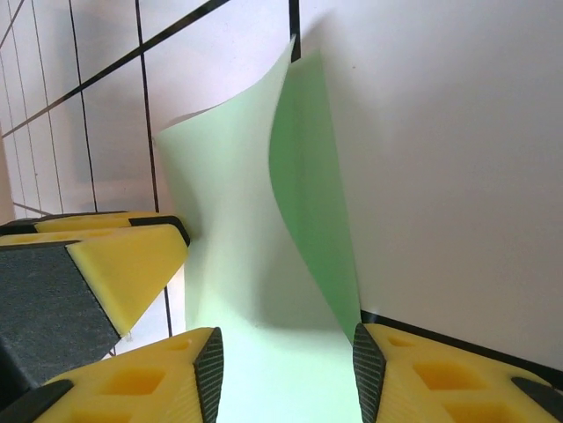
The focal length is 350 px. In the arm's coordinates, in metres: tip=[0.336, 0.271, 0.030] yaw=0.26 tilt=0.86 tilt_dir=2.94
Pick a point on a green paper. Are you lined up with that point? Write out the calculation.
Green paper: pixel (303, 154)
Where the gripper would land if lowered vertically: (329, 324)
Error right in the image ≈ -0.007 m
Error up in the image ≈ 0.051 m
Image right, in the arm's axes = (cos(yaw), sin(yaw)) = (cos(0.26), sin(0.26)) = (0.966, 0.257)
Image up, in the arm's axes = (-sin(yaw), cos(yaw)) = (-0.257, 0.966)
Move = error right · image right + error up · image up = -0.007 · (0.966, 0.257) + 0.051 · (-0.257, 0.966) = (-0.020, 0.047) m
New position = tip + move = (0.336, 0.271) + (-0.020, 0.047) = (0.316, 0.318) m
Distance to move = √((-0.020)² + 0.047²) = 0.051 m
Lined up (within 0.02 m)? 0.051 ≥ 0.02, so no
